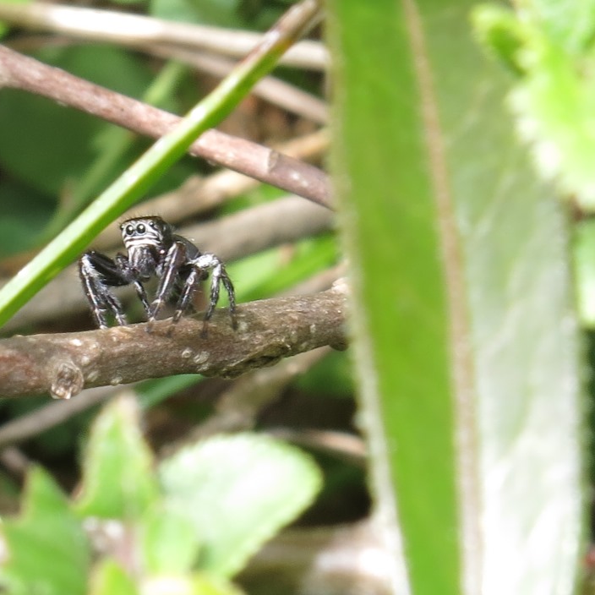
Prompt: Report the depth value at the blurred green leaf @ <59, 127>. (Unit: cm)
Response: 9.2

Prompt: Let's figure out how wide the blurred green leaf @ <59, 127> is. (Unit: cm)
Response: 0.9

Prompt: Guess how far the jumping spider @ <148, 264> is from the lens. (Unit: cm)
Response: 7.4

